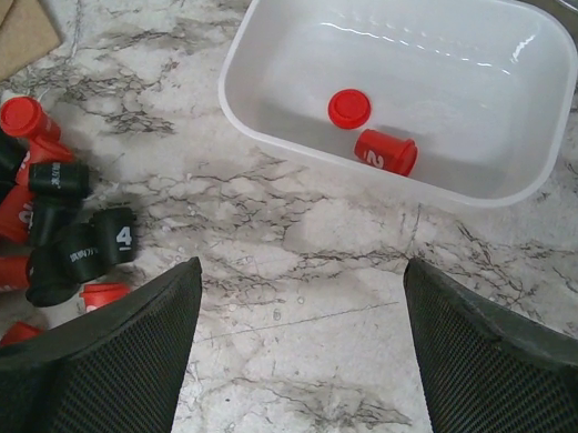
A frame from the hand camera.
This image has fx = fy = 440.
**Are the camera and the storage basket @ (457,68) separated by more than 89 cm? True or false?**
False.

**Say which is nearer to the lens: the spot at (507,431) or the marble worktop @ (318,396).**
Closer: the spot at (507,431)

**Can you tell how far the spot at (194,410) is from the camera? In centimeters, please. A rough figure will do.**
Roughly 33 cm.

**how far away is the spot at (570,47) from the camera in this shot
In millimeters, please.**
It's 297 mm away.

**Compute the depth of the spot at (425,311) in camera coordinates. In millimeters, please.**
That's 122 mm.

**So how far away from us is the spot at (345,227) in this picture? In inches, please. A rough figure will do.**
Roughly 14 in from the viewpoint.

